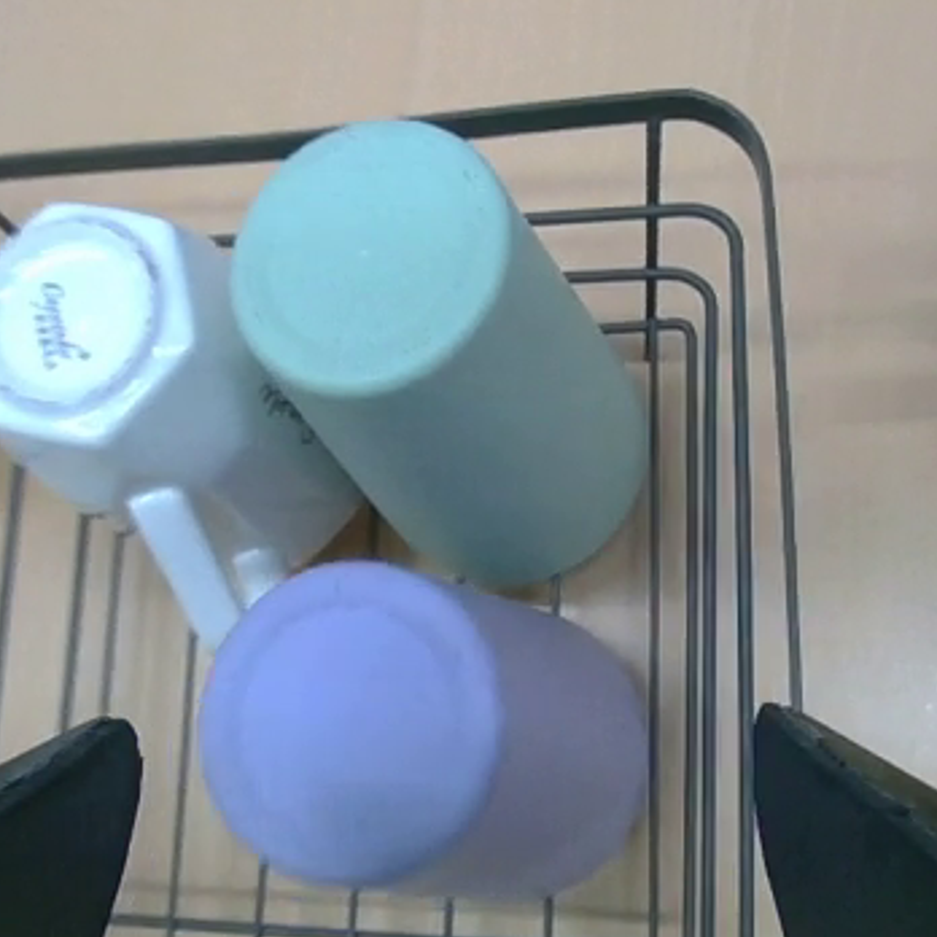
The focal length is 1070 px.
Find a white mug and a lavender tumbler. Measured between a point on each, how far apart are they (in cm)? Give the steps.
White mug: at (111, 372), depth: about 24.0 cm
Lavender tumbler: at (410, 731), depth: about 19.1 cm
Difference in the image plane: about 10.3 cm
Depth difference = 24.0 - 19.1 = 4.9 cm
Straight-line distance = sqrt(difference in the image plane^2 + depth difference^2) = sqrt(10.3^2 + 4.9^2) = 11.4 cm
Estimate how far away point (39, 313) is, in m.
0.247
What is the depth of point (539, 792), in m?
0.215
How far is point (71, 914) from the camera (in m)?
0.125
